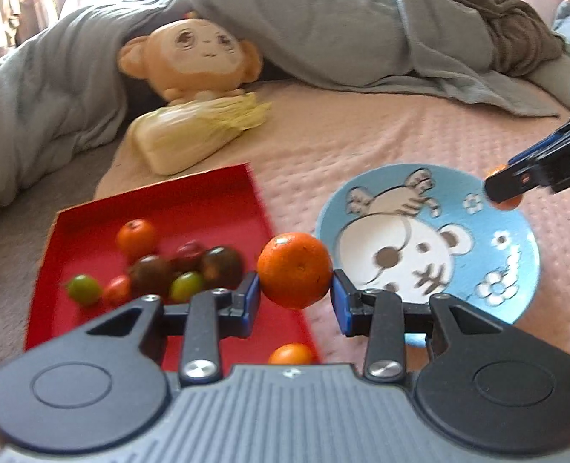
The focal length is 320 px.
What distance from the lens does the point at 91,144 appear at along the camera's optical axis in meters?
0.47

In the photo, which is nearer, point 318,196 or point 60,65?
point 318,196

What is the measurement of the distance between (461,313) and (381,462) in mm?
66

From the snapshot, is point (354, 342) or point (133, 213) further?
point (133, 213)

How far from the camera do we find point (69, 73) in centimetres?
41.9

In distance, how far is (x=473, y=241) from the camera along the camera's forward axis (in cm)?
26.5

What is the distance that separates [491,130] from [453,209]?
0.663ft

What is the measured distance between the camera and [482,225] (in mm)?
271

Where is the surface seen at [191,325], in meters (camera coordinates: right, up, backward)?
(-0.026, -0.027, -0.084)

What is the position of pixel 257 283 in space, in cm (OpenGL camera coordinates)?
(-1.2, -2.3, -14.1)

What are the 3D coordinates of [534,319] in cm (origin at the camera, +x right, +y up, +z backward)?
(20.8, -8.1, -19.8)

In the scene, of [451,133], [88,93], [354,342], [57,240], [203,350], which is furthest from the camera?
[88,93]

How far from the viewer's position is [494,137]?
1.209ft

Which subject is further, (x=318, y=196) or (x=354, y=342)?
(x=318, y=196)

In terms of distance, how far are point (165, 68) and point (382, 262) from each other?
15.77 inches

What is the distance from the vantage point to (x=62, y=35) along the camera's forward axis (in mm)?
392

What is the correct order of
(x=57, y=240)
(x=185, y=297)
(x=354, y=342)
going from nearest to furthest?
(x=354, y=342) < (x=185, y=297) < (x=57, y=240)

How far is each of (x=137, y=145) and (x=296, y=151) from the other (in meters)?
0.20

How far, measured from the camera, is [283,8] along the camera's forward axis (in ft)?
1.45

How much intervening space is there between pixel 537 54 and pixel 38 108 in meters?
1.01

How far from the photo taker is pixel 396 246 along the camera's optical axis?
0.28m

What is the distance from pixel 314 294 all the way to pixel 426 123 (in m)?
0.36

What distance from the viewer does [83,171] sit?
0.43 m
